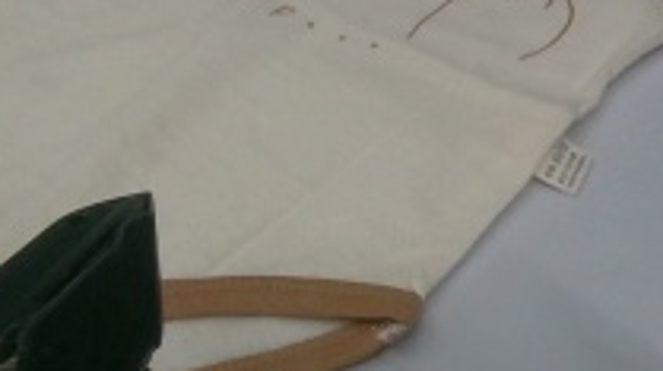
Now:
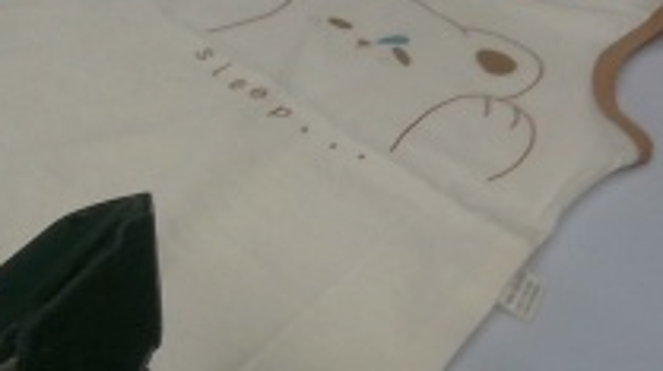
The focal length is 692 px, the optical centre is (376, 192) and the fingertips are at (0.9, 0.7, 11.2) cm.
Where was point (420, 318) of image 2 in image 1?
[442, 195]
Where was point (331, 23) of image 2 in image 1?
out of view
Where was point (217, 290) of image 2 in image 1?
[208, 179]
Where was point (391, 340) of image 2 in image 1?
[409, 219]
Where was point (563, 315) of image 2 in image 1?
[614, 185]
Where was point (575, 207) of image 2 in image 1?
[625, 76]
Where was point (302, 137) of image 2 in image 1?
[308, 32]
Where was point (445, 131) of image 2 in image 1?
[470, 16]
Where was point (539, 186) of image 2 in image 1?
[580, 59]
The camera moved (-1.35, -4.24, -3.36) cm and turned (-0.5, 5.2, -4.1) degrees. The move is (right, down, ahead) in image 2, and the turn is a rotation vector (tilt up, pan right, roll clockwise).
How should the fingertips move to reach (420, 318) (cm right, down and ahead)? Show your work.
In image 1: (442, 195)
Lens distortion: small
With the camera's turn undone = (442, 195) rotated by (0.5, -5.2, 4.1) degrees = (379, 191)
Parallax in y = 191 − 318 = -127 px
Pixels from centre = 191 − 192 = -1 px
Depth = (focal length × move down − pixels from centre × move ahead) ÷ parallax = (692 × (-4.24) − (-1) × (-3.36)) ÷ (-127) = (-2934.08 − 3.36) ÷ (-127) = -2937.44 ÷ (-127) = 23.1 cm
Right of the camera = (x − centre x) × depth ÷ focal length = (420 − 376) × 23.1 ÷ 692 = 1.5 cm
Down from the camera = (y − centre y) × depth ÷ focal length = (318 − 192) × 23.1 ÷ 692 = 4.2 cm
Offset = (right, down, depth) − fingertips = (1.5, 4.2, 23.1) − (0.9, 0.7, 11.2) = (0.6, 3.5, 11.9) cm
Between the fingers? no
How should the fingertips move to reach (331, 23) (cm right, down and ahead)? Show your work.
In image 1: out of view, so can't triangulate
Estimated depth ≈ 35.7 cm
Right of the camera = (x − centre x) × depth ÷ focal length = (331 − 376) × 35.7 ÷ 692 = -2.3 cm
Down from the camera = (y − centre y) × depth ÷ focal length = (23 − 192) × 35.7 ÷ 692 = -8.7 cm
Offset = (right, down, depth) − fingertips = (-2.3, -8.7, 35.7) − (0.9, 0.7, 11.2) = (-3.2, -9.4, 24.5) cm
Between the fingers? no
